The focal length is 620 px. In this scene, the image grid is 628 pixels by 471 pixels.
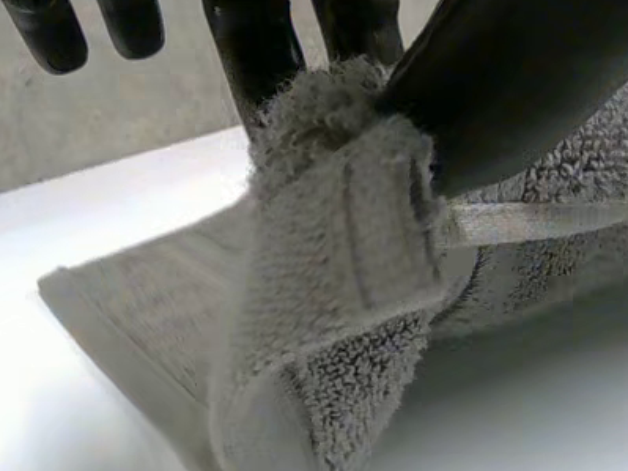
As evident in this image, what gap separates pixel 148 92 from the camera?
2.224 feet

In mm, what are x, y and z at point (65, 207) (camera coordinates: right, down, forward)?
(-222, -25, 552)

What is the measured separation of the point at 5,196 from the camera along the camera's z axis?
2.058ft

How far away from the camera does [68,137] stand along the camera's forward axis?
65.5 centimetres

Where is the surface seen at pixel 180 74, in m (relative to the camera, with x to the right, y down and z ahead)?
(-0.149, -0.179, 0.687)

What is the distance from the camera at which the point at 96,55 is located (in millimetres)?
643

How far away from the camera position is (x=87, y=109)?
0.656 m

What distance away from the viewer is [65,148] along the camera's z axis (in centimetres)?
65.7

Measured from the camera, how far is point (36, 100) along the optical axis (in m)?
0.631

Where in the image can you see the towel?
[336,304]

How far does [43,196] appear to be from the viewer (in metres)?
0.604
